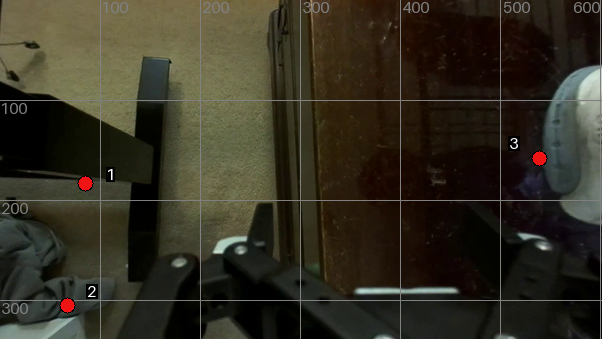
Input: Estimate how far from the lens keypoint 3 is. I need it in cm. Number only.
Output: 36.0
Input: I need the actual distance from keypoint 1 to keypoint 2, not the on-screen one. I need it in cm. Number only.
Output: 34.4
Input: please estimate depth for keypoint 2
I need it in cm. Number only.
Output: 95.7
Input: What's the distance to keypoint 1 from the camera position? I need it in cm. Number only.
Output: 104.1
